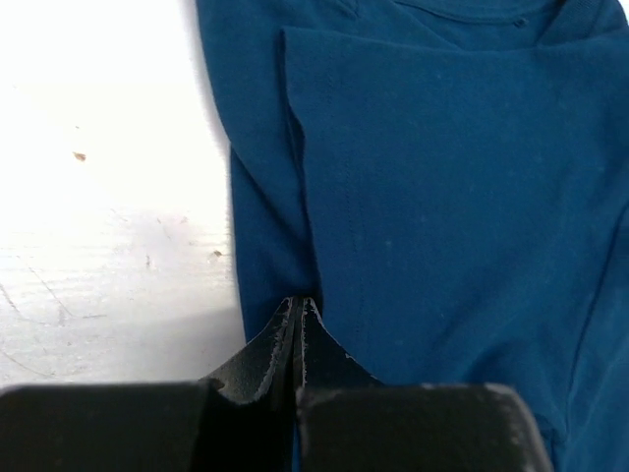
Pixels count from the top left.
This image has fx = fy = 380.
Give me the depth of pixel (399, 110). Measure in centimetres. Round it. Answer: 17 centimetres
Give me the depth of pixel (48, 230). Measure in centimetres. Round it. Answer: 13 centimetres
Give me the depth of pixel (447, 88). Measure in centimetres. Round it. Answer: 18 centimetres
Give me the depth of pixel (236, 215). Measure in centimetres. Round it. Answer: 15 centimetres
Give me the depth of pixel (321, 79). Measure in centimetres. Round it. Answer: 16 centimetres
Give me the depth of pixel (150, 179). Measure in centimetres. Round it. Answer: 14 centimetres
